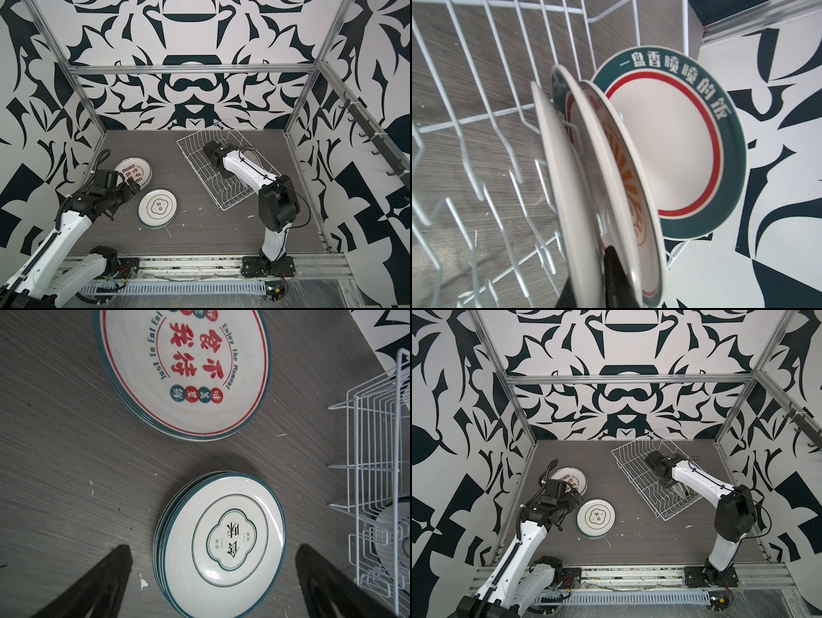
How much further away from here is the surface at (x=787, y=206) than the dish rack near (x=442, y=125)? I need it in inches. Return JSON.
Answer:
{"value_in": 8.5}
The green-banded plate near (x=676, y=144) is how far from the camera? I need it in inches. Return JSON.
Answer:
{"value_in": 6.1}
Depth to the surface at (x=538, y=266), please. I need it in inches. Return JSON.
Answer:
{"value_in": 8.5}
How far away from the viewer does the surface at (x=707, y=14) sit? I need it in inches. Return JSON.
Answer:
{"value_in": 16.5}
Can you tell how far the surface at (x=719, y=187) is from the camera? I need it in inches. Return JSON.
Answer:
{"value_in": 5.5}
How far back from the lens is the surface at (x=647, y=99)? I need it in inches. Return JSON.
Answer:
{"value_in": 6.0}
